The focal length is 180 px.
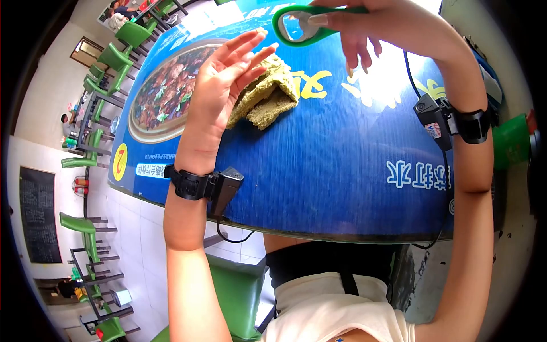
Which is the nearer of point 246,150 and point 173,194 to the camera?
point 173,194

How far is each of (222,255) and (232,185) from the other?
1.134 meters

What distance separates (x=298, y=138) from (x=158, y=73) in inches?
19.66

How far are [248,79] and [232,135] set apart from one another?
0.109m

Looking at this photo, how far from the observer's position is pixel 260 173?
0.885ft

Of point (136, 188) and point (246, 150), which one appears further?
point (136, 188)

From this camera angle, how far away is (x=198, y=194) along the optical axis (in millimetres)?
228

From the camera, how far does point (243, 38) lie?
16.1 cm

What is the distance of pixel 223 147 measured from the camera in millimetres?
285

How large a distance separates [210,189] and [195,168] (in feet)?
0.139

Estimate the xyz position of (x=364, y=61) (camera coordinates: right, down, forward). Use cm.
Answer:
(8.0, -10.2, 11.8)

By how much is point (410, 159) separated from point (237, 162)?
0.921 ft

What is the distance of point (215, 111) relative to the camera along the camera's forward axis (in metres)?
0.178

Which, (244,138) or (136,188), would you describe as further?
(136,188)

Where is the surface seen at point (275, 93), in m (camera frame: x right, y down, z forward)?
(0.002, -0.130, 0.255)

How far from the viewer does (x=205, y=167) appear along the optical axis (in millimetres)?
214

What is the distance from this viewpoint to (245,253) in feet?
3.513

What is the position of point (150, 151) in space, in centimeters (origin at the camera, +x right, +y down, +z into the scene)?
(-30.6, -6.0, 35.4)

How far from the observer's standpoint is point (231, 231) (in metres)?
1.167

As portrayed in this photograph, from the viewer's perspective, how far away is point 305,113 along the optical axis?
10.42 inches

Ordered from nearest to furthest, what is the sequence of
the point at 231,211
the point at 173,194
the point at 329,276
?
the point at 173,194
the point at 231,211
the point at 329,276

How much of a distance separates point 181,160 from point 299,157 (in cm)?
16.4

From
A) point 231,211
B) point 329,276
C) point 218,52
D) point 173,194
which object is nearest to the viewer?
point 218,52
